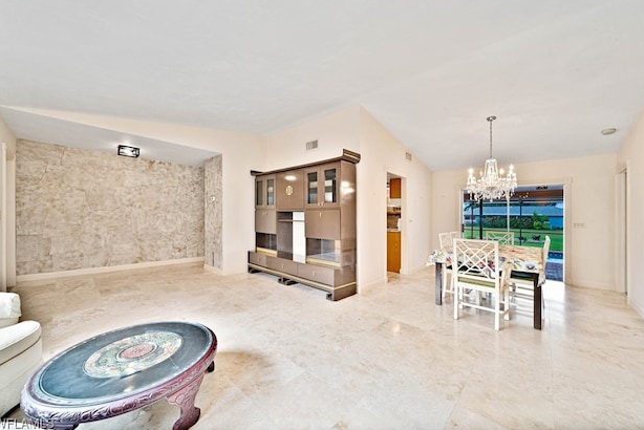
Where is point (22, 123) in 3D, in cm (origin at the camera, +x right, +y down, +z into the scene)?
(-461, -141, 382)

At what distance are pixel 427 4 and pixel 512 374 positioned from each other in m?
3.10

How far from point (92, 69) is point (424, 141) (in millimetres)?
5141

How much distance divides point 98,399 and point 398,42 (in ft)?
11.5

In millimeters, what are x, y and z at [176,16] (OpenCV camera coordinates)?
(-1165, -1591, 2002)

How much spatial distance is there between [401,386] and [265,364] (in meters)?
1.13

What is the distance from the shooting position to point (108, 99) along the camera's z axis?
334cm

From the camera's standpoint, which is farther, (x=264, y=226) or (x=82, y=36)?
(x=264, y=226)

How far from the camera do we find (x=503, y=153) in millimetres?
5188

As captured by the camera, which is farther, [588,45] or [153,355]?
[588,45]

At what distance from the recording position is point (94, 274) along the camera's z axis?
5.26 m

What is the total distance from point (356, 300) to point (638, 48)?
4.17 m

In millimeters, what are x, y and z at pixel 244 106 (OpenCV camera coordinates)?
(-1233, -1729, 4017)

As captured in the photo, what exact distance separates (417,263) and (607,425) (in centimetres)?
437

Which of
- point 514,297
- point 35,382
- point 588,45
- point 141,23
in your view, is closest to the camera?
point 35,382

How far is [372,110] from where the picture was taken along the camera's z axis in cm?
437

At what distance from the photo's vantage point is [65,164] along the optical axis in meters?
5.02

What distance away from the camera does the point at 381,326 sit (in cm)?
302

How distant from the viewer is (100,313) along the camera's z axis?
10.9ft

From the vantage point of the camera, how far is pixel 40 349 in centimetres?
192

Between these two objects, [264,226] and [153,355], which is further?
[264,226]

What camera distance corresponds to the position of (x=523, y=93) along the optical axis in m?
3.38

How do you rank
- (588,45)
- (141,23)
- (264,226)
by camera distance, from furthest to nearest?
(264,226), (588,45), (141,23)
